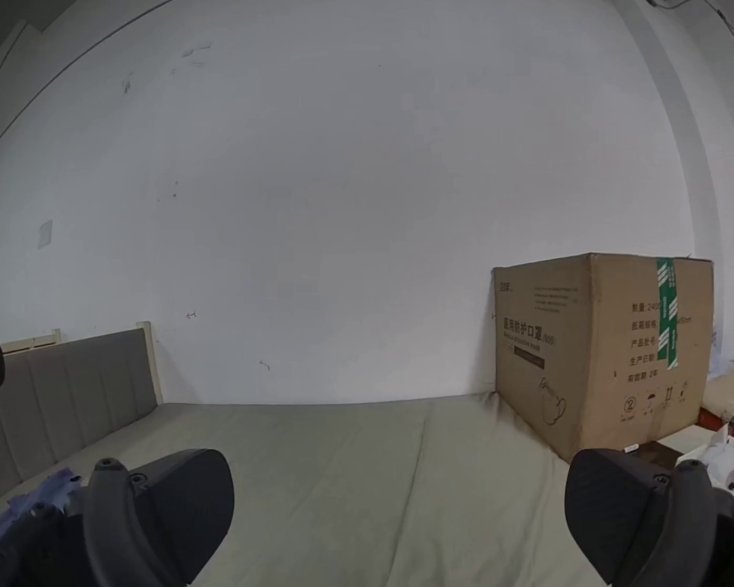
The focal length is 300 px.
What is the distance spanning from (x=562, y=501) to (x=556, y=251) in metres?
1.00

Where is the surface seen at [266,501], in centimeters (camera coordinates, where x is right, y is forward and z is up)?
(-22.7, 51.9, -43.7)

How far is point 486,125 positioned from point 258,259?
110.3 cm

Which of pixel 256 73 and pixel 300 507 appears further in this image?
pixel 256 73

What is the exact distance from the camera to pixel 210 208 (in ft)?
3.80

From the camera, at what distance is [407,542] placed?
387 mm

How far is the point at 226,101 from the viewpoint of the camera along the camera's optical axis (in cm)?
115.3

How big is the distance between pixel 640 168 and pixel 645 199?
17.4 centimetres

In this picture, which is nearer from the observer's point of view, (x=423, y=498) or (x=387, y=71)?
(x=423, y=498)

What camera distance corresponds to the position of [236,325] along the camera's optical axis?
1.16m

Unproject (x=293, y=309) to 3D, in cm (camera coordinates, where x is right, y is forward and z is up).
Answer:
(-28.7, 114.7, -5.8)

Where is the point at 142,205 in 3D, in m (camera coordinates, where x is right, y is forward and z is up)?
(-1.102, 1.174, 0.443)

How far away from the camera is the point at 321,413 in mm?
1026

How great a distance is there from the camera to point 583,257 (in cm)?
52.6

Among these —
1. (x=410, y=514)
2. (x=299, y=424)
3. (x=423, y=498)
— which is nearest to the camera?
(x=410, y=514)

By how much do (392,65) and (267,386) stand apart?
1.50 metres

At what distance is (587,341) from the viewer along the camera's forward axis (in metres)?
0.52

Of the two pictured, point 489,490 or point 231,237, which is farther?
point 231,237

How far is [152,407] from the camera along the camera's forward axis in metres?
1.08

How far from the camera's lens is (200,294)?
1165 mm

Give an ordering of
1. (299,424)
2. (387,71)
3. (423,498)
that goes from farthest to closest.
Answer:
(387,71) > (299,424) > (423,498)

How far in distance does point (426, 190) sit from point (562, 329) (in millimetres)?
739

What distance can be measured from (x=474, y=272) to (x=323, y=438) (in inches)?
31.92
